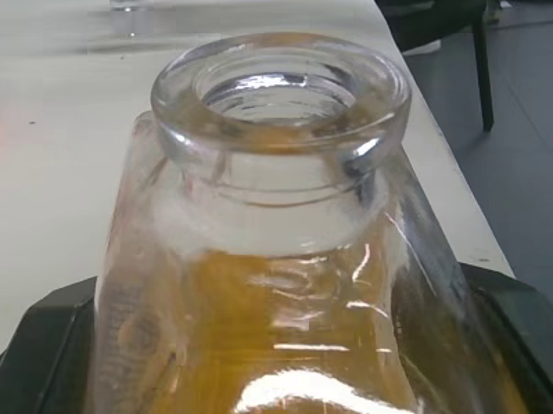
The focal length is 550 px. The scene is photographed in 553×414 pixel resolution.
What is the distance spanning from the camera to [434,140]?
294mm

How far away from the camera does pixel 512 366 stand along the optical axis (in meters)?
0.070

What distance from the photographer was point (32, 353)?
6.3 cm

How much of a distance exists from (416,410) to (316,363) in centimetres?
1.3

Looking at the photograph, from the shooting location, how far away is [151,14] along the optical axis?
1.571 ft

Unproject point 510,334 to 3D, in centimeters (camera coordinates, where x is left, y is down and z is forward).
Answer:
(-2.9, 1.6, 7.1)

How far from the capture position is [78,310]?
0.225ft

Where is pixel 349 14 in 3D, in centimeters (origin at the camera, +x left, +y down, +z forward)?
(-6.0, -16.1, 47.1)

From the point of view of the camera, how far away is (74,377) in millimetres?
63

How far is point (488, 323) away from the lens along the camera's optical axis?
75 millimetres

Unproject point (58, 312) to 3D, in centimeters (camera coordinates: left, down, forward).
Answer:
(2.8, 1.4, 6.9)

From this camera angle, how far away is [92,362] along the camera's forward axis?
0.222ft

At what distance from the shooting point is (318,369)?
0.070 metres
